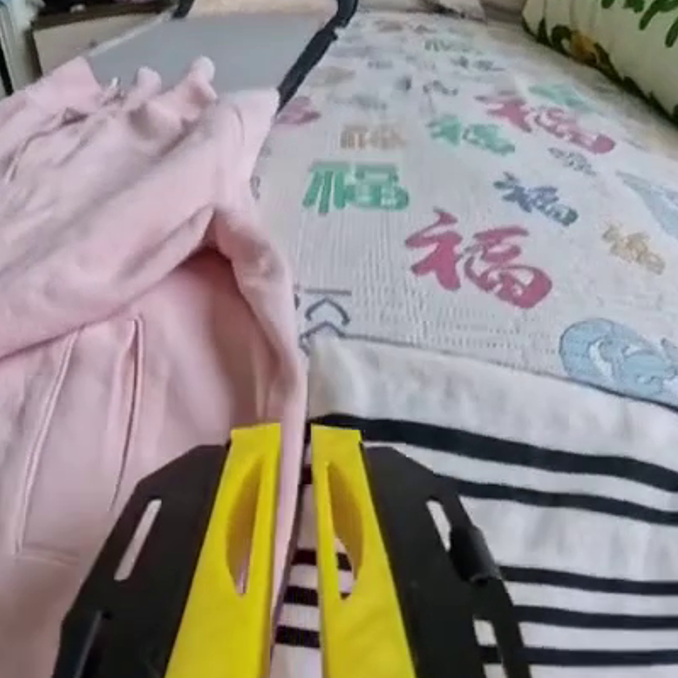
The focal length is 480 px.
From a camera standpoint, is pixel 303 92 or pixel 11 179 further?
pixel 303 92

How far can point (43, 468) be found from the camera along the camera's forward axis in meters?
0.196

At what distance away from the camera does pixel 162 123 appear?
0.508 metres

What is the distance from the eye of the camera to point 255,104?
0.485m

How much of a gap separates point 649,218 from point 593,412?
400 mm

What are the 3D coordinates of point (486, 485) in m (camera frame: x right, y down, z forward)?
(0.071, 0.067, 0.214)

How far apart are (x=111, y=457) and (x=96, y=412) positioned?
3.0 cm

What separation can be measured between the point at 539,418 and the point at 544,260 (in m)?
0.214

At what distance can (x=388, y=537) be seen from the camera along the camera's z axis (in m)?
0.082

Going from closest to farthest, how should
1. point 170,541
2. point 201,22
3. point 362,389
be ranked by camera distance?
point 170,541
point 362,389
point 201,22

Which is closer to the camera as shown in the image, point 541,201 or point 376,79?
point 541,201

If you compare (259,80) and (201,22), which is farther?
(201,22)

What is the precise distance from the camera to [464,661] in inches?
2.30

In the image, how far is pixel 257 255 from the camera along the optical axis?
0.975ft

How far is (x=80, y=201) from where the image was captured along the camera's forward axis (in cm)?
38.0

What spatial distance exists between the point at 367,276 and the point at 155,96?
440mm

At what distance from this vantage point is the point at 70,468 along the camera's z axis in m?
0.200

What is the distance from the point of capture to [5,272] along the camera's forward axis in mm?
270

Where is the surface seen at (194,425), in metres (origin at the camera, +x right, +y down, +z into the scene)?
(-0.075, 0.043, 0.237)

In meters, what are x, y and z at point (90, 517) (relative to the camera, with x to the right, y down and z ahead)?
(-0.112, 0.077, 0.186)

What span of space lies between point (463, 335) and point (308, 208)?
0.195 metres

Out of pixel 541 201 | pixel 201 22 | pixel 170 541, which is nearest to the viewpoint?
pixel 170 541

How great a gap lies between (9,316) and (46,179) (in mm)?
238
